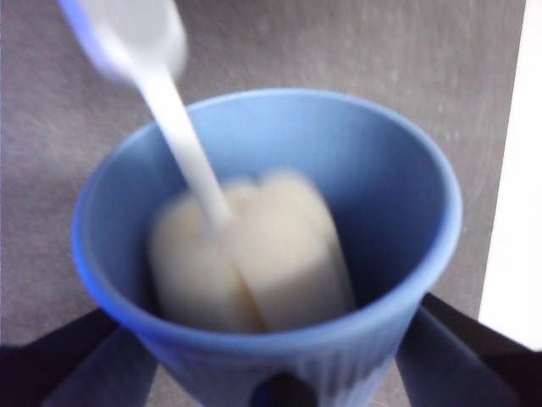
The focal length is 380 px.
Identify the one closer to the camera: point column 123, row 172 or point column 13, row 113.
point column 123, row 172
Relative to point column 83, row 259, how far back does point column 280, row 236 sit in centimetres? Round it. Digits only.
3
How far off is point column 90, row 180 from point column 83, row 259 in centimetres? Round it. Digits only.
2
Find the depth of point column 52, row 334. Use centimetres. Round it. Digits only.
9
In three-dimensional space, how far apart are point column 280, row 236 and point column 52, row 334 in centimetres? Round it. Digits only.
6
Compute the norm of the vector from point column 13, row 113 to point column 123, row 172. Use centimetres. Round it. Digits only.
11
